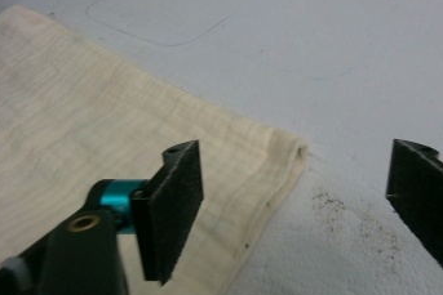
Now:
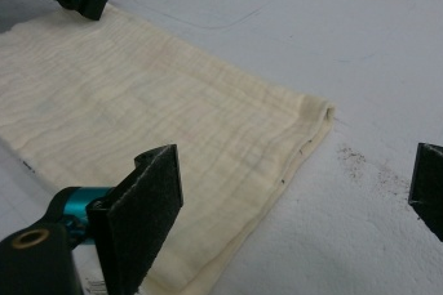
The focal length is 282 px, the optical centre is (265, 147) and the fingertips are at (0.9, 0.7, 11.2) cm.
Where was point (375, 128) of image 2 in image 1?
[355, 163]
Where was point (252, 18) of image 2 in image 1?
[216, 32]
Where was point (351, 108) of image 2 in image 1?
[328, 139]
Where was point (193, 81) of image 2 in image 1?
[144, 118]
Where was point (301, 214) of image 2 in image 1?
[269, 286]
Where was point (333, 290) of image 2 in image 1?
out of view
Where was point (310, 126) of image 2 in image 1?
[278, 174]
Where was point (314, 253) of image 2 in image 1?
out of view
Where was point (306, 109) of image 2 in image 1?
[275, 148]
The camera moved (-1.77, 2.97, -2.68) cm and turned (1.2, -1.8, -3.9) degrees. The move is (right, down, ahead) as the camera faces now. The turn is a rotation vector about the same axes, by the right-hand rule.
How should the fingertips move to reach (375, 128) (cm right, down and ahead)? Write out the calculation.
Same point in image 1: (355, 163)
Lens distortion: small
Without the rotation = (355, 163) rotated by (-1.2, 1.8, 3.9) degrees = (363, 176)
Shift in y = 176 - 128 = 48 px
Pixels from centre = 176 - 147 = 29 px
Depth = (focal length * move down - pixels from centre * move ahead) / shift = (282 * 2.97 - 29 * (-2.68)) / 48 = (837.54 - (-77.72)) / 48 = 915.26 / 48 = 19.1 cm
Right of the camera = (x - centre x) * depth / focal length = (375 - 265) * 19.1 / 282 = 7.5 cm
Down from the camera = (y - centre y) * depth / focal length = (128 - 147) * 19.1 / 282 = -1.3 cm
From the fingertips = (right, down, depth) - fingertips = (7.5, -1.3, 19.1) - (0.9, 0.7, 11.2) = (6.6, -2.0, 7.9) cm
Between the fingers? no
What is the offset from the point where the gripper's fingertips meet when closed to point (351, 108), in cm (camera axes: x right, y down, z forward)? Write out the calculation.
Same point in image 1: (328, 139)
Lens distortion: small
Without the rotation = (328, 139) rotated by (-1.2, 1.8, 3.9) degrees = (338, 150)
Shift in y = 150 - 108 = 42 px
Pixels from centre = 150 - 147 = 3 px
Depth = (focal length * move down - pixels from centre * move ahead) / shift = (282 * 2.97 - 3 * (-2.68)) / 42 = (837.54 - (-8.04)) / 42 = 845.58 / 42 = 20.1 cm
Right of the camera = (x - centre x) * depth / focal length = (351 - 265) * 20.1 / 282 = 6.1 cm
Down from the camera = (y - centre y) * depth / focal length = (108 - 147) * 20.1 / 282 = -2.8 cm
From the fingertips = (right, down, depth) - fingertips = (6.1, -2.8, 20.1) - (0.9, 0.7, 11.2) = (5.2, -3.5, 8.9) cm
Between the fingers? no
